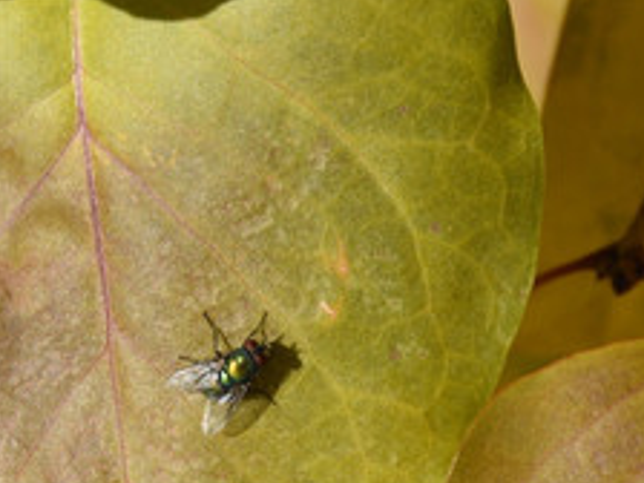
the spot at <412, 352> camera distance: 179 millimetres
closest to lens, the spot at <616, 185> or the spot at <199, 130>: the spot at <199, 130>
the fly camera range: 178 millimetres
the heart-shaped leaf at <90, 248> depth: 181 millimetres
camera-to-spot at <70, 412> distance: 178 millimetres
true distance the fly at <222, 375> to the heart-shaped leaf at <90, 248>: 15 millimetres
